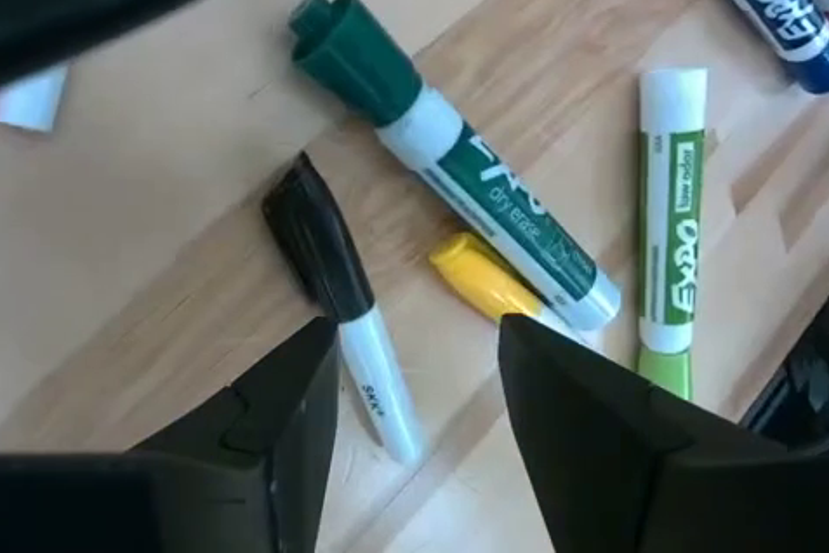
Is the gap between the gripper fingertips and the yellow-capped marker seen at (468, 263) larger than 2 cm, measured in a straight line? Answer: yes
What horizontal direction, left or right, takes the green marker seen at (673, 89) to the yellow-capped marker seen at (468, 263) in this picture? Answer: left
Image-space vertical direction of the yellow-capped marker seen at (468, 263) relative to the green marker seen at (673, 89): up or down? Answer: down
